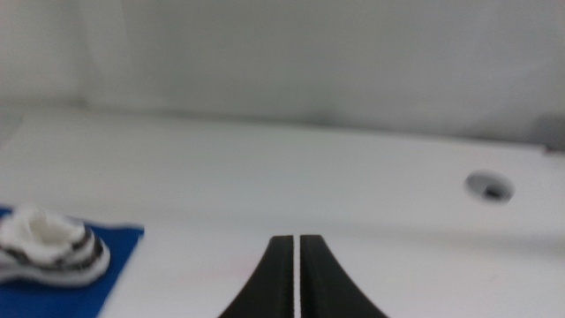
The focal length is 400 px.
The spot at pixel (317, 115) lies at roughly 620 mm from the camera.
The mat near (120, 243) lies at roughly 423 mm from the camera.
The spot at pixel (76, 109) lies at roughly 635 mm from the camera.
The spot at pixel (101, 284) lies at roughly 382 mm from the camera.
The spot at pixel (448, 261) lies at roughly 421 mm from the camera.
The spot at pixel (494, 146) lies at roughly 597 mm from the camera.
